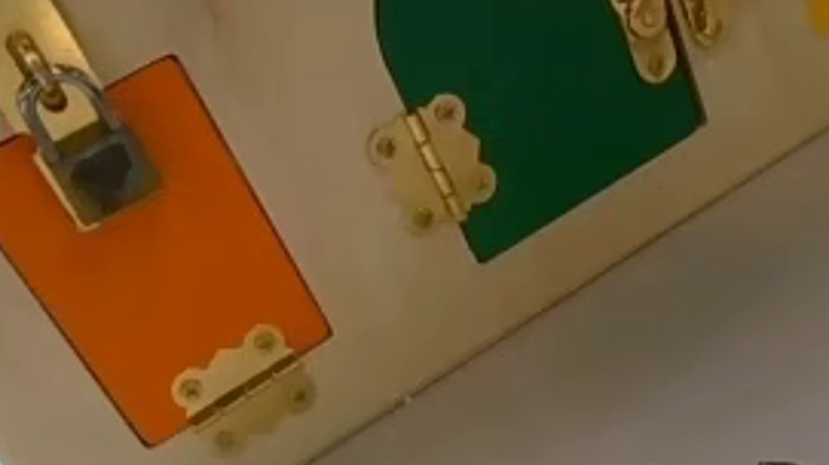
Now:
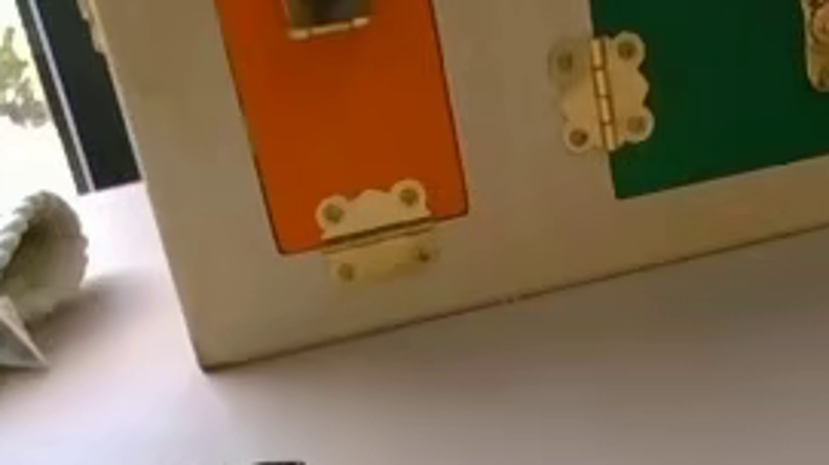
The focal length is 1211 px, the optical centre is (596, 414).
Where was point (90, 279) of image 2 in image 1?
out of view
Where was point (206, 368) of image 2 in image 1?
out of view
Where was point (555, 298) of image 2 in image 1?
[449, 387]
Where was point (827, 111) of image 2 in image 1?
[667, 101]
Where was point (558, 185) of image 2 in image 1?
[416, 272]
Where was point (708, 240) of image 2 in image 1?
[584, 269]
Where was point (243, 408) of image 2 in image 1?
out of view
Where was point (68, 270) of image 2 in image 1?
out of view
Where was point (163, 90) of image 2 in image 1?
out of view
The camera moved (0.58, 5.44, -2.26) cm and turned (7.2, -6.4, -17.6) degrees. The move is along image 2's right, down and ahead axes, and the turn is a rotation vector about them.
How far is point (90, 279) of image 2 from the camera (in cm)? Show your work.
Same point in image 1: out of view, so can't triangulate
Estimated depth ≈ 38.4 cm
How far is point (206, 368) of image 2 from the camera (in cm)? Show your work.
Same point in image 1: out of view, so can't triangulate
Estimated depth ≈ 30.2 cm
